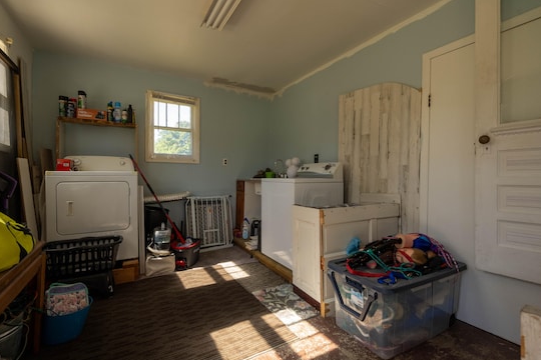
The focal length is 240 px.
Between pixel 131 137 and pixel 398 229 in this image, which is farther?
pixel 131 137

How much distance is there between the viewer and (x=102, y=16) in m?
2.25

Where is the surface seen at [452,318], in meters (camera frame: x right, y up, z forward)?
(1.37, -1.04, 1.83)

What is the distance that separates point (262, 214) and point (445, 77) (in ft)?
7.36

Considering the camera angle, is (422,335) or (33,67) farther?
(33,67)

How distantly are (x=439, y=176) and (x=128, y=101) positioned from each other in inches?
149

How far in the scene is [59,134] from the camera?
2842 mm

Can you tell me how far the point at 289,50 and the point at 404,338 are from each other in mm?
2928

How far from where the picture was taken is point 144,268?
266cm

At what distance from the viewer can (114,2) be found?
6.73 feet

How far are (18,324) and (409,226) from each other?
278 centimetres

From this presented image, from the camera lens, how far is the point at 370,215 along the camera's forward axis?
6.97 feet

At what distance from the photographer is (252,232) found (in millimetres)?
3724

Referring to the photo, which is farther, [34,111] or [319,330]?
[34,111]

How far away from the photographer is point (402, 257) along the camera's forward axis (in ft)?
5.52

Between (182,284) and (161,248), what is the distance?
585 millimetres

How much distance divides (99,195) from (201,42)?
6.45ft

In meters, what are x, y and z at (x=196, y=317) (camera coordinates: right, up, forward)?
(-0.58, -1.08, 1.87)

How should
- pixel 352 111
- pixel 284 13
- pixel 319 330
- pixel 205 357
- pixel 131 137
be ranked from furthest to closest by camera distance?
pixel 131 137 → pixel 352 111 → pixel 284 13 → pixel 319 330 → pixel 205 357

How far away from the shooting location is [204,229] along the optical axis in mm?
3658

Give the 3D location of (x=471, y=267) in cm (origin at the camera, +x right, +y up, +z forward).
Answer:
(150, -66, 182)

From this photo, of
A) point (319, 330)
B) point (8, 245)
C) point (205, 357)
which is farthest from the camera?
point (319, 330)

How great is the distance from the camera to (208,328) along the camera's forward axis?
5.70ft
